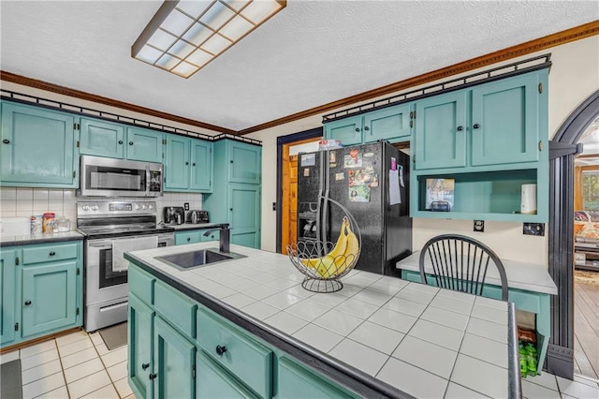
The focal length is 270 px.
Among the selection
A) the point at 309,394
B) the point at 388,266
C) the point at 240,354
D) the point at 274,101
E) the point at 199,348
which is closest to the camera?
the point at 309,394

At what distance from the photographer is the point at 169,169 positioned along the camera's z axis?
11.3 ft

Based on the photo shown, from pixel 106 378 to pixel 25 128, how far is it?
229 centimetres

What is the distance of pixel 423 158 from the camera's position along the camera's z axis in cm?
224

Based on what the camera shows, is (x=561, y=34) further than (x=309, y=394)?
Yes

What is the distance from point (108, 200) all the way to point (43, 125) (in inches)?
36.8

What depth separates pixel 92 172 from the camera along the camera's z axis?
9.14ft

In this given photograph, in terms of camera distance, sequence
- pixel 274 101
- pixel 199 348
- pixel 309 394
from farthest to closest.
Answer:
pixel 274 101 > pixel 199 348 > pixel 309 394

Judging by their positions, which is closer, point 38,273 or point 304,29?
point 304,29

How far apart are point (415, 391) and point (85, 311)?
3034 mm

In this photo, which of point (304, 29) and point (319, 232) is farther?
point (319, 232)

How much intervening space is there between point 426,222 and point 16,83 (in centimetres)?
418

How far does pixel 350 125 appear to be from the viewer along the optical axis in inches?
105

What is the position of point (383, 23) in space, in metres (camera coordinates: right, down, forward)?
(0.57, -1.20, 1.82)

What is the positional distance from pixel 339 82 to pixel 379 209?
146cm

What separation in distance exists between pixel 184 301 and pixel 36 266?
210 centimetres

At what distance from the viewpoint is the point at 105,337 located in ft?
7.91

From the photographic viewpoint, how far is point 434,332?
748mm

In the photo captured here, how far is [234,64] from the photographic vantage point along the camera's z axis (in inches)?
92.7

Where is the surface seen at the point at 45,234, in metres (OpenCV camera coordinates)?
(-2.40, 0.33, 2.51)

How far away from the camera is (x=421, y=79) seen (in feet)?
8.32

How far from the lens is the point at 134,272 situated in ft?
5.21

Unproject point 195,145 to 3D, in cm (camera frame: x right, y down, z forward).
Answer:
(-146, -75, 372)
